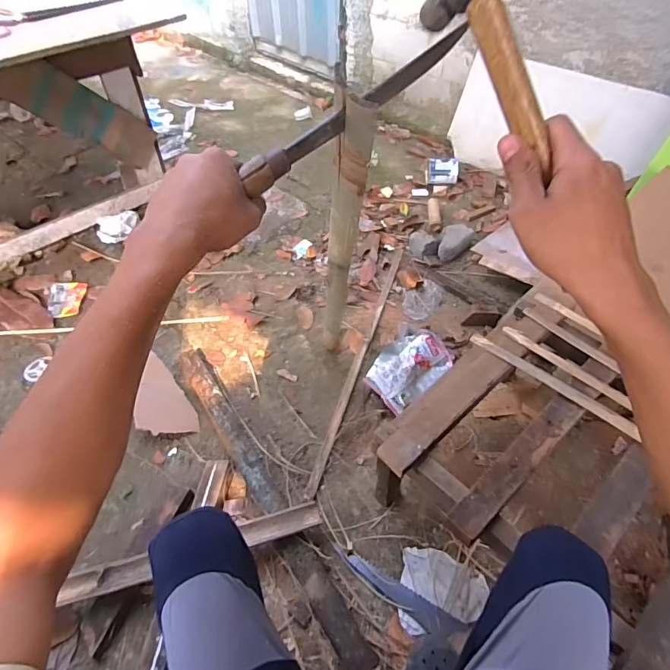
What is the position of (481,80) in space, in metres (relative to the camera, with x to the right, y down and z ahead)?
(0.669, -1.160, 1.994)

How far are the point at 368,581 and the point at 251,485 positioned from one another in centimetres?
35.0

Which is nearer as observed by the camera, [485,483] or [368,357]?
[485,483]

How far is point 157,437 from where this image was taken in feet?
4.010

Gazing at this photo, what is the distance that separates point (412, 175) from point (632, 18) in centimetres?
93.0

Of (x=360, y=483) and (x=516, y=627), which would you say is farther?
(x=360, y=483)

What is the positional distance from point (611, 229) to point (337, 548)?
3.132 feet

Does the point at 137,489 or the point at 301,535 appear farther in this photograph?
the point at 137,489

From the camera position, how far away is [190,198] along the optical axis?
13.36 inches

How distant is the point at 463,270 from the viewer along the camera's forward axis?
1.634 metres

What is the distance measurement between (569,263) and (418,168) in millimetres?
2032

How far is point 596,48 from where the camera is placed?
1.622 metres

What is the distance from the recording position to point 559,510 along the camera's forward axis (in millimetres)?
1075

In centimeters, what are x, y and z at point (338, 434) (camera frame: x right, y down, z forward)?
(0.9, 27.7, 121.4)

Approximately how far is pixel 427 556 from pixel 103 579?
0.709m

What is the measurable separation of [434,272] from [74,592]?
1395 millimetres

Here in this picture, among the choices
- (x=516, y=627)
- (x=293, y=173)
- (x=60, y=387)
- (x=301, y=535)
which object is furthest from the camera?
(x=293, y=173)

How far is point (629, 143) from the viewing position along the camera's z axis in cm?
164.2

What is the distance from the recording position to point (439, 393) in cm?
95.9

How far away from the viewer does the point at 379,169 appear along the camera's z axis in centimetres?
210.7

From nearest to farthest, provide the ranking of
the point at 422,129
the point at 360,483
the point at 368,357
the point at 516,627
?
1. the point at 516,627
2. the point at 360,483
3. the point at 368,357
4. the point at 422,129

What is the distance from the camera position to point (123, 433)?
32.3 centimetres

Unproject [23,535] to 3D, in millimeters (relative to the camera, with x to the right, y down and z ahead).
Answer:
(-188, 122, 265)
